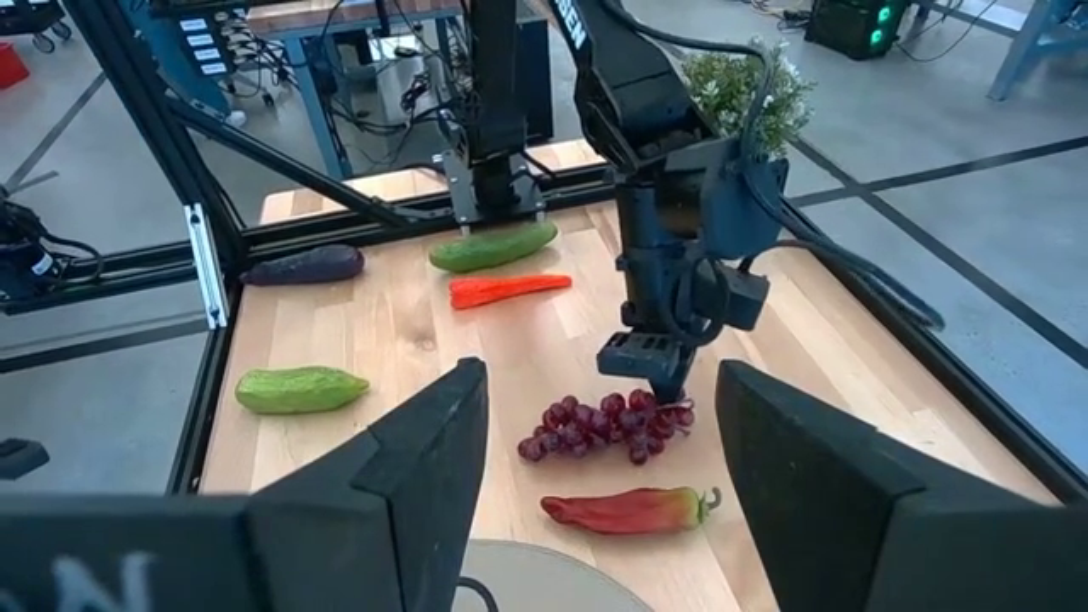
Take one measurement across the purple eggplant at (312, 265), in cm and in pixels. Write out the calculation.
Actual span ≈ 16.1 cm
Opposite edges: (241, 274), (363, 259)
Span in the image = √((363 − 241)² + (274 − 259)²) = 123 px
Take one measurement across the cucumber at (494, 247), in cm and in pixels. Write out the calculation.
Actual span ≈ 16.2 cm
Opposite edges: (432, 261), (555, 235)
Span in the image = √((555 − 432)² + (261 − 235)²) = 126 px
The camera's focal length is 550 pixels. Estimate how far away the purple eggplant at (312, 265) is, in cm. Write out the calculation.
Depth = focal length × actual span ÷ span in the image = 550 × 16.1 ÷ 123 = 72.0 cm
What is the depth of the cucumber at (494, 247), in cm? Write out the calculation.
Depth = focal length × actual span ÷ span in the image = 550 × 16.2 ÷ 126 = 70.7 cm
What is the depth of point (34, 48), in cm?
444.1
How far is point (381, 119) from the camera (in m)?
2.951
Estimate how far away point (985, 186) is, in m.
2.310
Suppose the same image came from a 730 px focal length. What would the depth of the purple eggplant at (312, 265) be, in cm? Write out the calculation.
Depth = focal length × actual span ÷ span in the image = 730 × 16.1 ÷ 123 = 95.6 cm
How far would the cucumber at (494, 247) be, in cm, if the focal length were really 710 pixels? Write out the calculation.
Depth = focal length × actual span ÷ span in the image = 710 × 16.2 ÷ 126 = 91.3 cm
